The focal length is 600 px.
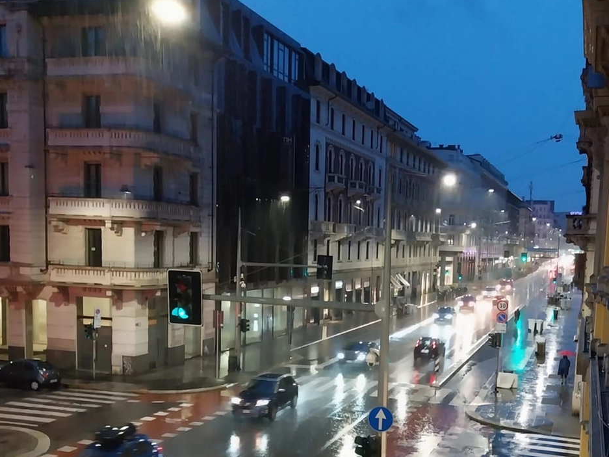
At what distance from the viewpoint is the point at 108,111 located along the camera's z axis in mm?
31333

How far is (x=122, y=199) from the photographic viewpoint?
100 feet

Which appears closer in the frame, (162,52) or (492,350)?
(162,52)

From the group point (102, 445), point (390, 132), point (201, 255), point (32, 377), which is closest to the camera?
point (102, 445)

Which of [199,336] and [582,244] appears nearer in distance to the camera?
[582,244]

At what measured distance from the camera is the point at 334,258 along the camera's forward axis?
50.4 m

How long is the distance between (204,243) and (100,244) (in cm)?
594

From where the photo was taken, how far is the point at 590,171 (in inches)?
1126

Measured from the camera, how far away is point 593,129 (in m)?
15.1

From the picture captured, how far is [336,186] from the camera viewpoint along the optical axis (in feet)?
161

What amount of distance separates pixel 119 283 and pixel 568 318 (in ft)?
144

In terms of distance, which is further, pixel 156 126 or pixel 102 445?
pixel 156 126

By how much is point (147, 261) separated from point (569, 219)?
20.7 m

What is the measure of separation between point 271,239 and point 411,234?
28.8m

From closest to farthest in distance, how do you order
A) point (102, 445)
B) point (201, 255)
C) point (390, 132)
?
point (102, 445) < point (201, 255) < point (390, 132)

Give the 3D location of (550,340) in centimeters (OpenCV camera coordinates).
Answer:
(1826, 831, 4259)

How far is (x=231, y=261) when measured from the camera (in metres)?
37.7

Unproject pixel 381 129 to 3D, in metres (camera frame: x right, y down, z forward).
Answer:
(7.82, -9.90, 59.56)

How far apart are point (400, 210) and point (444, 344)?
2911 cm

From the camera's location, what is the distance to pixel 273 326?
42277 mm

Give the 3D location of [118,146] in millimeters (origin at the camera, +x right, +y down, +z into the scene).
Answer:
(-9190, -4062, 30768)

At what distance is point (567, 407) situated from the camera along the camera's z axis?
2475 centimetres

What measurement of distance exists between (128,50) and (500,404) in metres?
24.6
